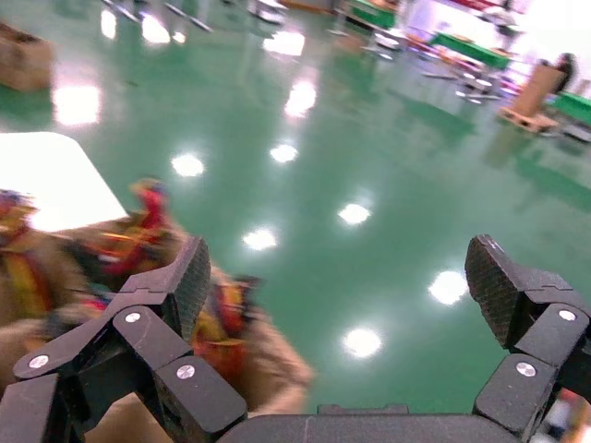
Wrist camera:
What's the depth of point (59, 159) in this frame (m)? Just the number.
0.94
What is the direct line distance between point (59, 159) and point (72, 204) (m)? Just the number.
0.18
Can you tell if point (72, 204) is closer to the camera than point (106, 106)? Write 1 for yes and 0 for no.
1
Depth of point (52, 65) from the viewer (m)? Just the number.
2.74
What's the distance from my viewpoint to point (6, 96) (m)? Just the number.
2.40
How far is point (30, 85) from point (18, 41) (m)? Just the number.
0.27
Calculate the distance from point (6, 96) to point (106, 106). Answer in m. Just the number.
0.53
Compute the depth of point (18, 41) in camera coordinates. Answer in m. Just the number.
2.51
